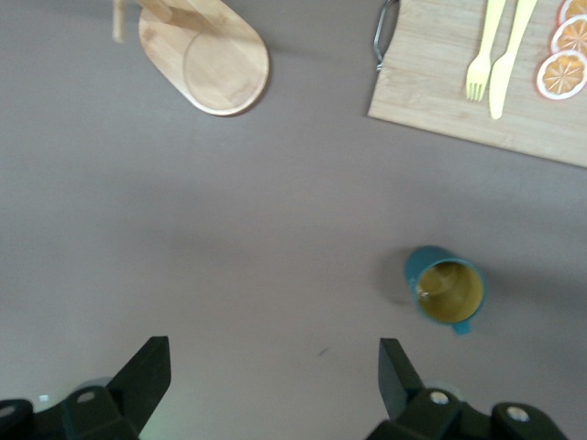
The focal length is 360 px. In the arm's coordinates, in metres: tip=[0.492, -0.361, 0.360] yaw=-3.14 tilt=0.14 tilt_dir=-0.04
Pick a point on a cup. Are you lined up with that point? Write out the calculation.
Cup: pixel (447, 284)
Where the gripper would land: (326, 244)
Error right in the picture: about 0.168 m
Error up in the picture: about -0.052 m
Picture right, in the arm's axes = (cos(yaw), sin(yaw)) = (cos(-3.14), sin(-3.14)) = (-1.000, -0.002)
Picture up, in the arm's axes = (-sin(yaw), cos(yaw)) = (0.002, -1.000)
Move = error right * picture right + error up * picture up = 0.168 * (-1.000, -0.002) + (-0.052) * (0.002, -1.000) = (-0.168, 0.052) m
Goal = tip + move = (0.492, -0.361) + (-0.168, 0.052) = (0.324, -0.309) m
Length of the move = sqrt((-0.168)^2 + 0.052^2) = 0.176 m
Lined up (within 0.02 m)? 0.176 >= 0.02, so no
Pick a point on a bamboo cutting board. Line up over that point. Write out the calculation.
Bamboo cutting board: pixel (418, 93)
Where the gripper would land: (326, 244)
Error right in the picture: about 0.128 m
Error up in the picture: about 0.207 m
Picture right, in the arm's axes = (cos(yaw), sin(yaw)) = (cos(-3.14), sin(-3.14)) = (-1.000, -0.002)
Picture up, in the arm's axes = (-sin(yaw), cos(yaw)) = (0.002, -1.000)
Move = error right * picture right + error up * picture up = 0.128 * (-1.000, -0.002) + 0.207 * (0.002, -1.000) = (-0.128, -0.207) m
Goal = tip + move = (0.492, -0.361) + (-0.128, -0.207) = (0.364, -0.568) m
Length of the move = sqrt((-0.128)^2 + (-0.207)^2) = 0.243 m
Lined up before the move (within 0.02 m)? 0.243 >= 0.02, so no
